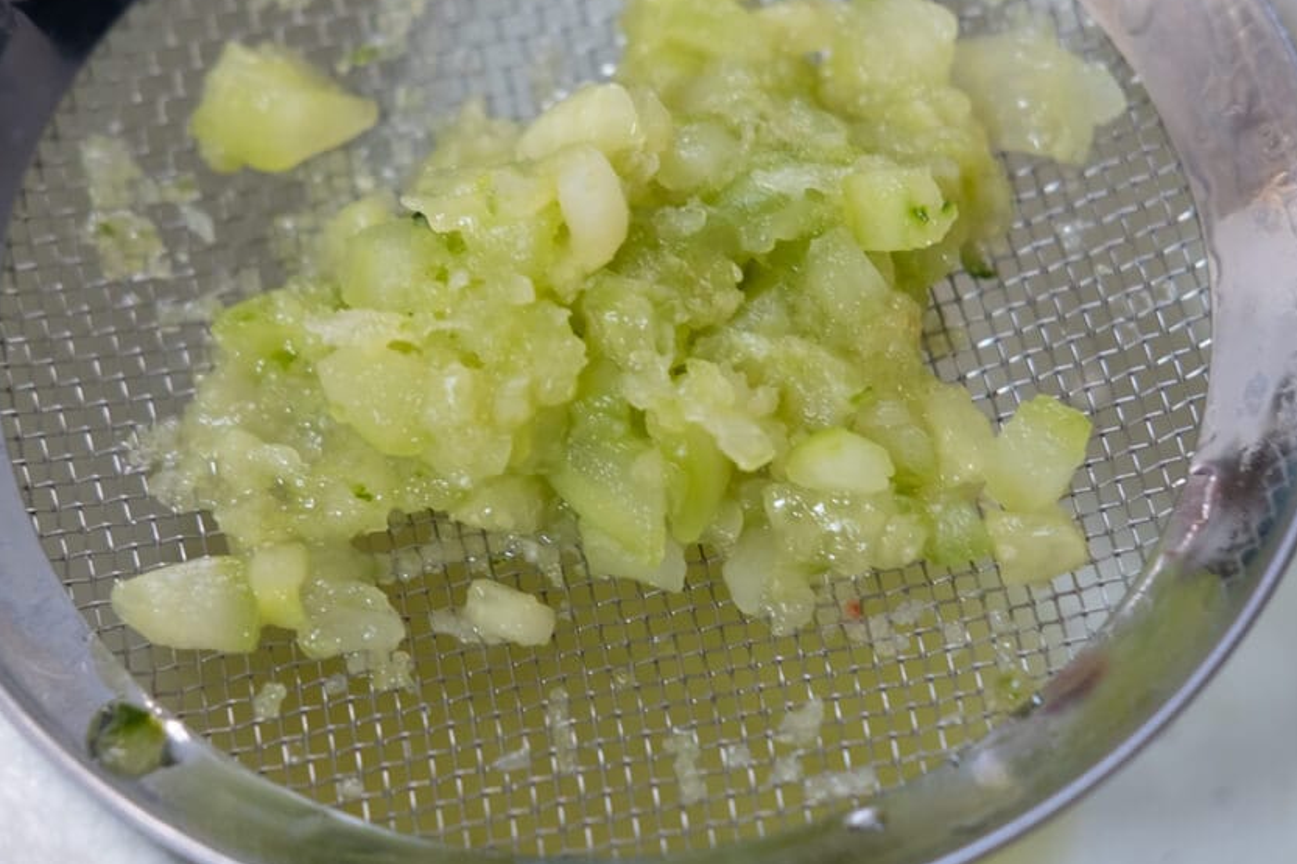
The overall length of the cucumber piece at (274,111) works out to 1 centimetre.
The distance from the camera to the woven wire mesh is 13 centimetres.
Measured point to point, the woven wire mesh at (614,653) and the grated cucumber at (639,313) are 2 centimetres apart.
